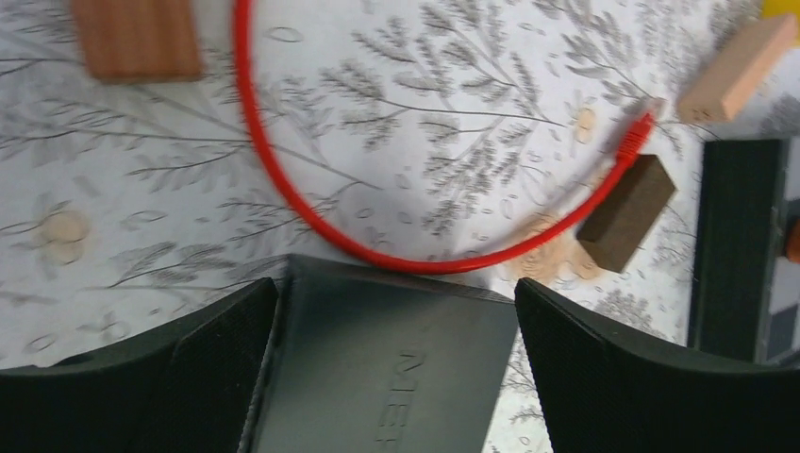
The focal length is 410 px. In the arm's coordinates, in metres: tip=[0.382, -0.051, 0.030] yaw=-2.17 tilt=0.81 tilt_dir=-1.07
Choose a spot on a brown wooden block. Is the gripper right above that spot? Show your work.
Brown wooden block: at (712, 103)
Where the gripper would land: (396, 281)
Error right in the picture ≈ 0.187 m
Error up in the picture ≈ 0.075 m
Picture right, in the arm's axes = (cos(yaw), sin(yaw)) = (cos(-2.17), sin(-2.17)) = (-0.564, -0.826)
Picture up, in the arm's axes = (-sin(yaw), cos(yaw)) = (0.826, -0.564)
Move = error right × picture right + error up × picture up = 0.187 × (-0.564, -0.826) + 0.075 × (0.826, -0.564) = (-0.044, -0.197) m
New position = tip + move = (0.382, -0.051) + (-0.044, -0.197) = (0.338, -0.248) m
Distance to move = √((-0.044)² + (-0.197)²) = 0.202 m
Lined up (within 0.02 m)? 0.202 ≥ 0.02, so no
